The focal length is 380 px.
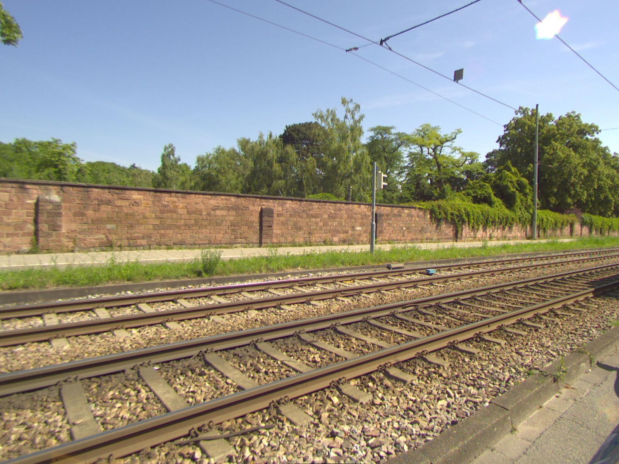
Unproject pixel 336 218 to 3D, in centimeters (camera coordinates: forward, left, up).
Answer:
(1845, -129, 64)

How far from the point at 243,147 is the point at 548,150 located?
1793 inches

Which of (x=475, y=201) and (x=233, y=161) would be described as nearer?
(x=475, y=201)

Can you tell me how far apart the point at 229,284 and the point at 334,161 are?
36.9 meters

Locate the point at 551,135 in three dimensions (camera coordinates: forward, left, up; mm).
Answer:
(46580, -30380, 11642)

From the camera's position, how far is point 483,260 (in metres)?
14.0

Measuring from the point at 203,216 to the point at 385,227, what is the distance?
33.2 ft

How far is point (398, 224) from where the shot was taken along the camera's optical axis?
21.3 metres

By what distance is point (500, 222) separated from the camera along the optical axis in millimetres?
28970

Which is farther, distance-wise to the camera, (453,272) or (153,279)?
(453,272)

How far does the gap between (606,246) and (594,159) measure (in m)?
25.3

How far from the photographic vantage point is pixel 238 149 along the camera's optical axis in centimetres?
6829

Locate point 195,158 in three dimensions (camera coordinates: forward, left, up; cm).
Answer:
(6846, 1997, 1243)

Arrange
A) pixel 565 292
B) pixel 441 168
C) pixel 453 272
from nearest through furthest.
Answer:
pixel 565 292
pixel 453 272
pixel 441 168

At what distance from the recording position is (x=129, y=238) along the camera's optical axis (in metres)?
13.0

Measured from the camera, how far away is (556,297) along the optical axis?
781 cm

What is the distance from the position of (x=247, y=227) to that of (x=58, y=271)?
27.1ft

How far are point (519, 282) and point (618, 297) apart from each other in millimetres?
1939

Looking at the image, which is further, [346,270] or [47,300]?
[346,270]

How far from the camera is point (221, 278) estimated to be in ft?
28.4

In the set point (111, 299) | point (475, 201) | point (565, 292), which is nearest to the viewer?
point (111, 299)

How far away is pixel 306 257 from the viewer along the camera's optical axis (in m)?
11.1

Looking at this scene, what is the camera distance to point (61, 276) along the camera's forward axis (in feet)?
24.1
